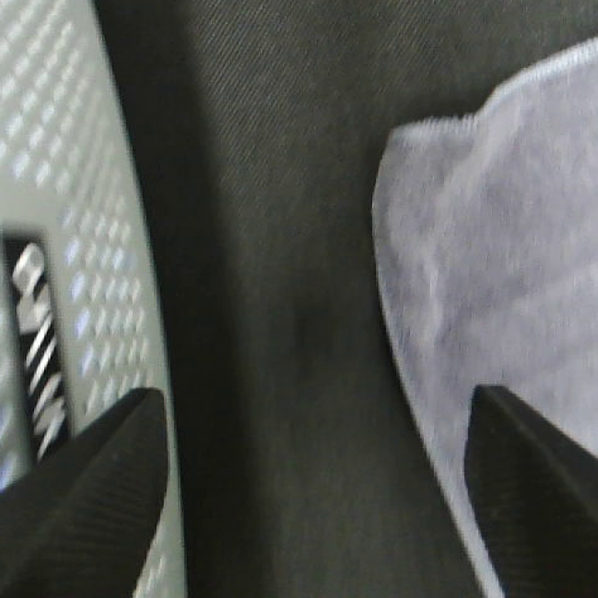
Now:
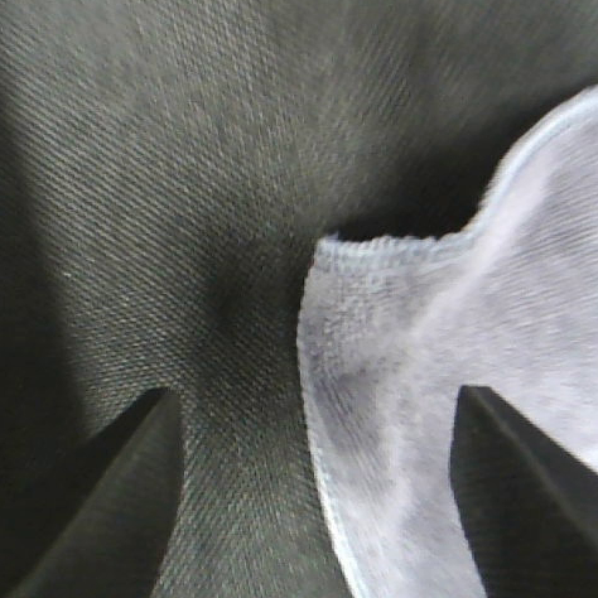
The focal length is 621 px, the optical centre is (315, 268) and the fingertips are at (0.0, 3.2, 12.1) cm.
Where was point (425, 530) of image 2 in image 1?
[451, 346]
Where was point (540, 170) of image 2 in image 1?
[517, 104]
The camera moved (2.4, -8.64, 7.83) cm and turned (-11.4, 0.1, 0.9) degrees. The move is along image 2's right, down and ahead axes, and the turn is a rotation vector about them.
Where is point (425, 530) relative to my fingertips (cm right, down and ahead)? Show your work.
Same point in image 1: (451, 346)
Lens distortion: small
With the camera's turn undone = (451, 346) rotated by (11.4, -0.1, -0.9) degrees = (449, 220)
Shift in y = 220 - 530 = -310 px
Pixels from centre = 220 - 268 = -48 px
Depth = (focal length × move down - pixels from centre × move ahead) / shift = (621 × (-8.64) - (-48) × 7.83) / (-310) = (-5365.44 - (-375.84)) / (-310) = -4989.6 / (-310) = 16.1 cm
Right of the camera = (x - centre x) × depth / focal length = (425 - 315) × 16.1 / 621 = 2.9 cm
Down from the camera = (y - centre y) × depth / focal length = (530 - 268) × 16.1 / 621 = 6.8 cm
Offset = (right, down, depth) - fingertips = (2.9, 6.8, 16.1) - (0.0, 3.2, 12.1) = (2.9, 3.6, 4.0) cm
Between the fingers? no
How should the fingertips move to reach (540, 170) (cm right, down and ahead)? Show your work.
Same point in image 1: (517, 104)
Lens distortion: small
With the camera's turn undone = (517, 104) rotated by (11.4, -0.1, -0.9) degrees = (528, -41)
Shift in y = -41 - 170 = -211 px
Pixels from centre = -41 - 268 = -309 px
Depth = (focal length × move down - pixels from centre × move ahead) / shift = (621 × (-8.64) - (-309) × 7.83) / (-211) = (-5365.44 - (-2419.47)) / (-211) = -2945.97 / (-211) = 14.0 cm
Right of the camera = (x - centre x) × depth / focal length = (540 - 315) × 14.0 / 621 = 5.1 cm
Down from the camera = (y - centre y) × depth / focal length = (170 - 268) × 14.0 / 621 = -2.2 cm
Offset = (right, down, depth) - fingertips = (5.1, -2.2, 14.0) - (0.0, 3.2, 12.1) = (5.1, -5.4, 1.9) cm
Between the fingers? no
